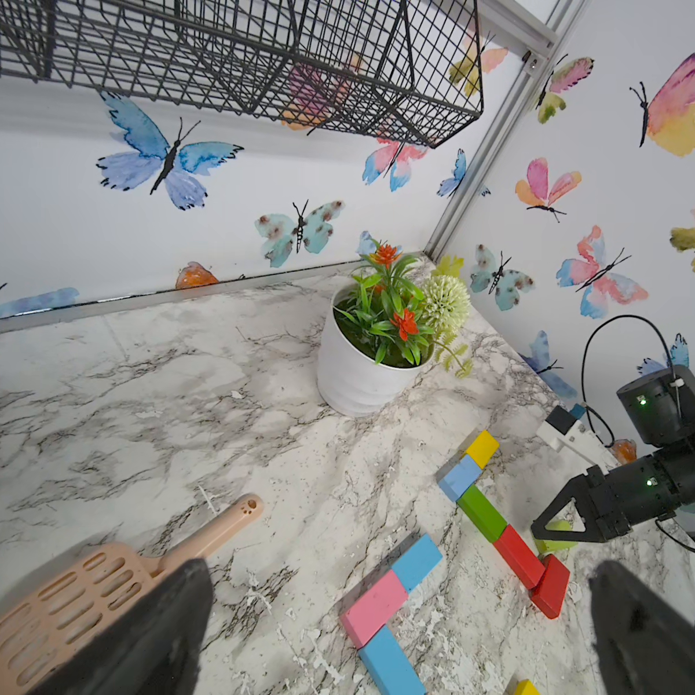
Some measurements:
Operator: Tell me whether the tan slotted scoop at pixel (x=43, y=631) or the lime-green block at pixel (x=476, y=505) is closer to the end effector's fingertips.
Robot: The tan slotted scoop.
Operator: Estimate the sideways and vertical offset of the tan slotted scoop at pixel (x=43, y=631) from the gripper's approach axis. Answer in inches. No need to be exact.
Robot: 9 in to the left and 7 in down.
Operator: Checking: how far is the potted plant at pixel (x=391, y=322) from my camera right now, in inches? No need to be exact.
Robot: Around 15 in.
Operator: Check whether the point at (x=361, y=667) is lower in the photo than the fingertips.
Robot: Yes.
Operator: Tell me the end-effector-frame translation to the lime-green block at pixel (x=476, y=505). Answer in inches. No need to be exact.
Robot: 4 in to the right, 11 in down and 11 in forward.
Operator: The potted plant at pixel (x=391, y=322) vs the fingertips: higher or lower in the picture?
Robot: Higher.
